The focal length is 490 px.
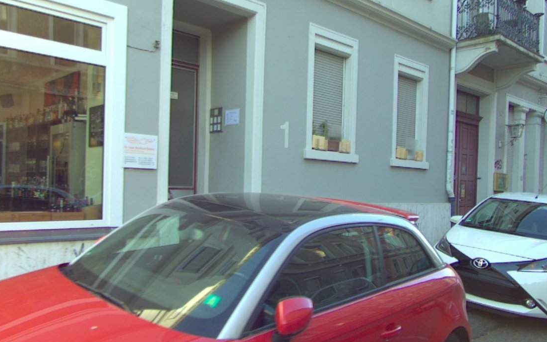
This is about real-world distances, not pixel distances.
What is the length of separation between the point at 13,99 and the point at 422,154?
8.58m

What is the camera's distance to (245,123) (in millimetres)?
7430

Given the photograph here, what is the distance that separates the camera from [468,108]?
42.9 ft

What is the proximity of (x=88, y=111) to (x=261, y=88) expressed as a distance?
2568 mm

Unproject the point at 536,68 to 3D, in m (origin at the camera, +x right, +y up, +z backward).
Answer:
(7.57, 2.84, -15.74)

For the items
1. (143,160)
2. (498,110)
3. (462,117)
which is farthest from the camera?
(498,110)

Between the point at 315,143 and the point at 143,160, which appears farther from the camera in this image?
the point at 315,143

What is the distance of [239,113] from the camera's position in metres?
7.54

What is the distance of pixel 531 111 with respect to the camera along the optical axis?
16273 millimetres

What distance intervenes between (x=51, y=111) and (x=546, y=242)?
7.02 metres

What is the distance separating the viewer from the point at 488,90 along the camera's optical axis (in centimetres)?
1360

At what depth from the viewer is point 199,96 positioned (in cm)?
797

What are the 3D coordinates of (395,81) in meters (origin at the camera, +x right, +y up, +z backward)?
(2.35, 1.68, -10.17)

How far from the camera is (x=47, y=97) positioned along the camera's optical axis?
334 inches

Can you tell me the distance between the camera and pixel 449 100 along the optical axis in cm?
1174

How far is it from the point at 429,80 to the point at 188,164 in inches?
230

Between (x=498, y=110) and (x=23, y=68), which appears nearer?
(x=23, y=68)

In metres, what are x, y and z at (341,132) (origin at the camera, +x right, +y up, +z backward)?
(1.16, 0.65, -8.96)

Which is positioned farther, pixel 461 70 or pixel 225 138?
pixel 461 70

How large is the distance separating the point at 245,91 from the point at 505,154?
30.8 feet

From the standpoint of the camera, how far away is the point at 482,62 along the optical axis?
1306 cm

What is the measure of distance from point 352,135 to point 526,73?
821 cm

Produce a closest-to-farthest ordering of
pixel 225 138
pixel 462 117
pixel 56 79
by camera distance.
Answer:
pixel 225 138
pixel 56 79
pixel 462 117
